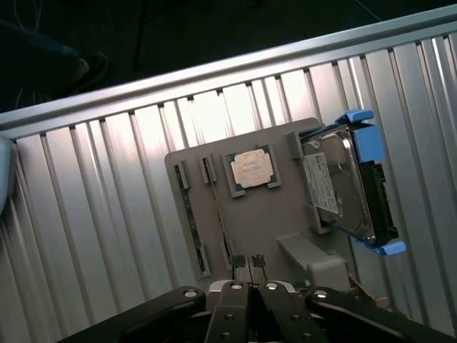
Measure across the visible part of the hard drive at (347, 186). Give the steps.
Real size: about 10.2 cm
Edges: (336, 124), (357, 238)
Size in pixels = sqrt((357 - 336)^2 + (238 - 124)^2) = 116 px
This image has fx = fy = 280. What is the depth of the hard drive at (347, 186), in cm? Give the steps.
Depth = focal length * real size / size in pixels = 280 * 10.2 / 116 = 24.6 cm
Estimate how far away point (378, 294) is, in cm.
37.9
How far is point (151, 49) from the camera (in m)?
1.157
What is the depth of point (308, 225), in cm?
36.8
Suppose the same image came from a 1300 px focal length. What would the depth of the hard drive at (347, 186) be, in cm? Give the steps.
Depth = focal length * real size / size in pixels = 1300 * 10.2 / 116 = 114.3 cm
